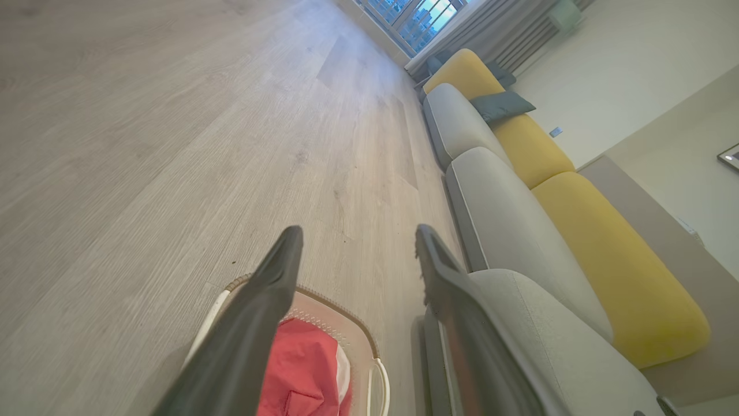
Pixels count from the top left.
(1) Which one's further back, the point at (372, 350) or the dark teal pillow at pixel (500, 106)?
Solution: dark teal pillow at pixel (500, 106)
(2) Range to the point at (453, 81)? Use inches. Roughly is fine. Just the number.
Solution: 117
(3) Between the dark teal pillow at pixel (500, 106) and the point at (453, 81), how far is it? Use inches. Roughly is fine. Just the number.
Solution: 22
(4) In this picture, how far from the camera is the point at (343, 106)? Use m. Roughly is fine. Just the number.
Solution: 1.55
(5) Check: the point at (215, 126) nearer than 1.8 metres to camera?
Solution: Yes
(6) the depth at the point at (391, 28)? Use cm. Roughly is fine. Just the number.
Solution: 375
